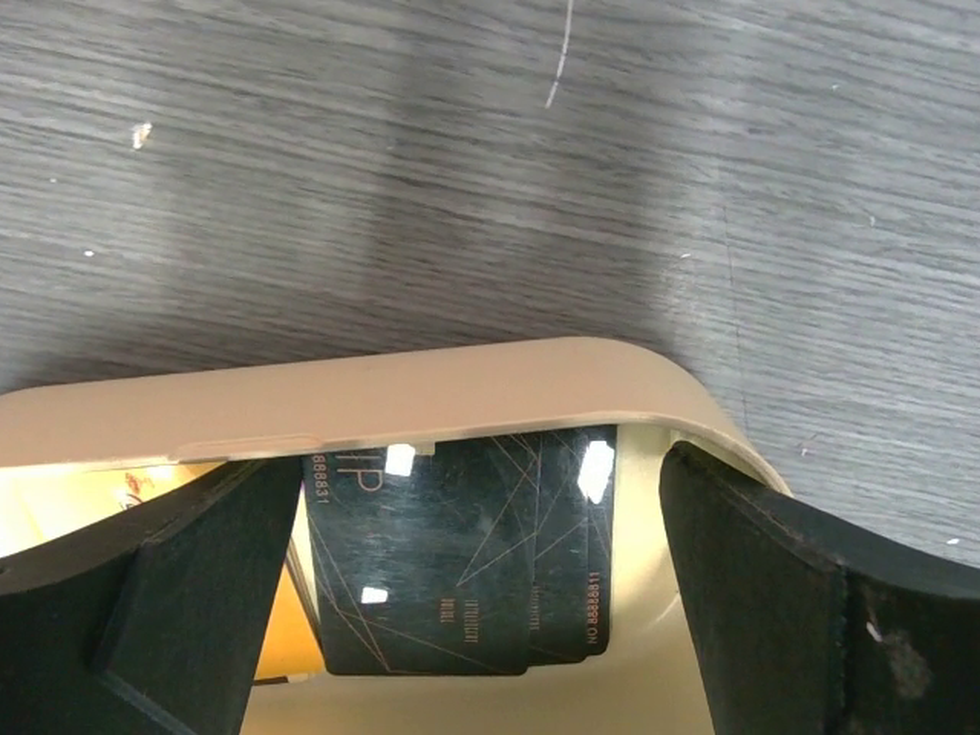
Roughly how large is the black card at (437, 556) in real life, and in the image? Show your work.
Real span ≈ 5.3 cm
Endpoints: (313, 556), (532, 556)
Span in pixels = 532 − 313 = 219 px
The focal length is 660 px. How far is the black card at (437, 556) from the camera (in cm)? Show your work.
Distance = focal length × real span / span in pixels = 660 × 5.3 / 219 = 16.0 cm
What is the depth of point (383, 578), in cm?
16.2
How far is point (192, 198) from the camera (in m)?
0.133
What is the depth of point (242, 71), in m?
0.124
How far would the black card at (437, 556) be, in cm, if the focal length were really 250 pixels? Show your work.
Distance = focal length × real span / span in pixels = 250 × 5.3 / 219 = 6.1 cm
